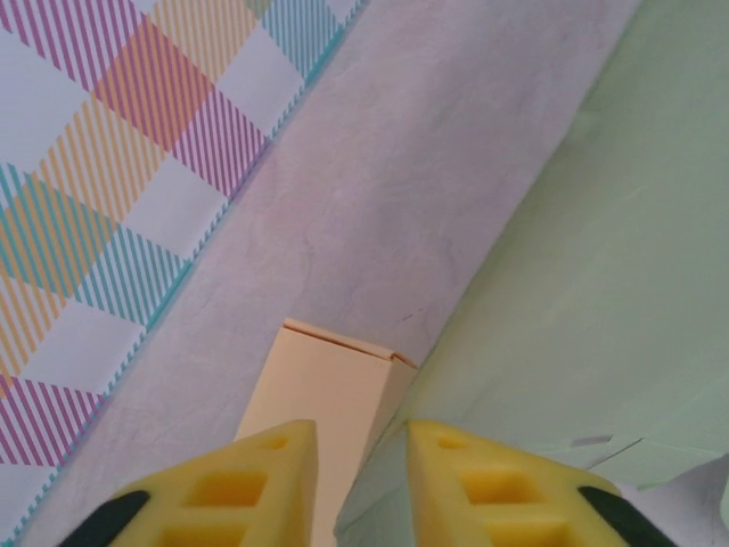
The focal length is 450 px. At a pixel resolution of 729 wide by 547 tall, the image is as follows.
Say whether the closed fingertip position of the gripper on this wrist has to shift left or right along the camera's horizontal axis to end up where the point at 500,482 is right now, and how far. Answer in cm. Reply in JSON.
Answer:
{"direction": "right", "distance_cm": 2.2}

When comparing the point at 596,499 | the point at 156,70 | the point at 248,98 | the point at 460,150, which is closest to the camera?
the point at 596,499

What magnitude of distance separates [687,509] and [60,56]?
0.53m

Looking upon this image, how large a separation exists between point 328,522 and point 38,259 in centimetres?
34.7

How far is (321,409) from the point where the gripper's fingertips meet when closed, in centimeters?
21.7

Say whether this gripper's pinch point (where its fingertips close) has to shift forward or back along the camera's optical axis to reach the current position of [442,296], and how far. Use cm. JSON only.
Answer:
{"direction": "forward", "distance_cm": 24.6}

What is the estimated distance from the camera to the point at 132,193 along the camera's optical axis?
0.45 m

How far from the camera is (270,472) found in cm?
6.9

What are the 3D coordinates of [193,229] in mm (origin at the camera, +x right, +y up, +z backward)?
(-188, 52, -509)

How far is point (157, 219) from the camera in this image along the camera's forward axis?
1.556ft

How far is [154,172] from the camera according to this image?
455 mm

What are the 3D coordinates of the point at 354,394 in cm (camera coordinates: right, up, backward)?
(-0.2, -7.9, -29.4)

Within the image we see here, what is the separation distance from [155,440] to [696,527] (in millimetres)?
410

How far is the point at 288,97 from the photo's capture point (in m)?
0.54

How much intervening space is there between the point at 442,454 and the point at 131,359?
1.652 feet

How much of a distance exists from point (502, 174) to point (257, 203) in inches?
10.11

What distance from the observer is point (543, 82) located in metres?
0.37

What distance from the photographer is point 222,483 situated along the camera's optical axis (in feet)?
0.23

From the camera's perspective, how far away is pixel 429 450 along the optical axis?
76 mm

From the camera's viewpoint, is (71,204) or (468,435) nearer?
(468,435)

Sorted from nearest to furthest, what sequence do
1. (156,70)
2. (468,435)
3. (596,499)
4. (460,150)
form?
(596,499)
(468,435)
(460,150)
(156,70)

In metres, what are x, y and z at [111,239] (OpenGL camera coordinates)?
(-0.248, 0.035, -0.446)

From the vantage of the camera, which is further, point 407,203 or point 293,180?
point 293,180

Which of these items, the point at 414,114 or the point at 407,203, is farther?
the point at 414,114

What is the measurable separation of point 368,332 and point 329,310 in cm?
4.4

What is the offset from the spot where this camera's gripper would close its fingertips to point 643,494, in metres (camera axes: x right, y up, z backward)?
(0.149, -0.080, -0.139)

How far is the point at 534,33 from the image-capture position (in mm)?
398
